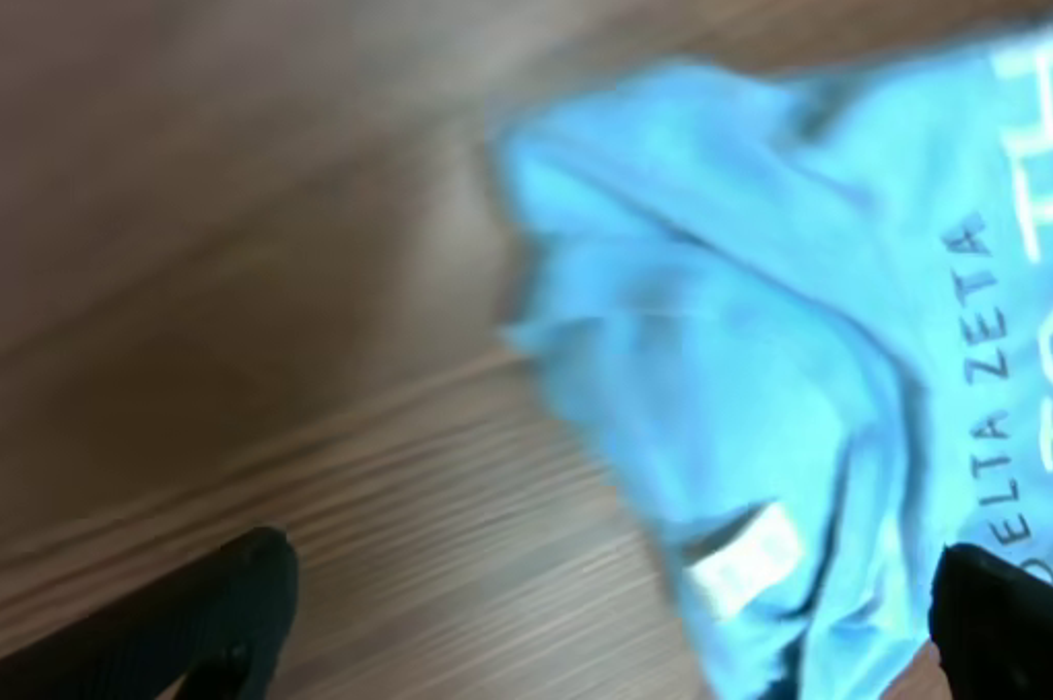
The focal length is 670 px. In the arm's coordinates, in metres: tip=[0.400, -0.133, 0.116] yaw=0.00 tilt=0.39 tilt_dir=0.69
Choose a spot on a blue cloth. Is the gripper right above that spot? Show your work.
Blue cloth: pixel (856, 328)
Spot straight below the gripper: (497, 357)
Offset right in the picture ≈ 0.106 m
Offset up in the picture ≈ 0.011 m
Picture right, in the arm's axes = (cos(yaw), sin(yaw)) = (cos(0.00), sin(0.00)) = (1.000, 0.000)
Picture up, in the arm's axes = (-sin(yaw), cos(yaw)) = (0.000, 1.000)
Move = offset right · picture right + offset up · picture up = 0.106 · (1.000, 0.000) + 0.011 · (0.000, 1.000) = (0.106, 0.011) m
New position = tip + move = (0.400, -0.133) + (0.106, 0.011) = (0.506, -0.122) m
Length of the move = √(0.106² + 0.011²) = 0.107 m
Lined up (within 0.02 m)? 0.107 ≥ 0.02, so no
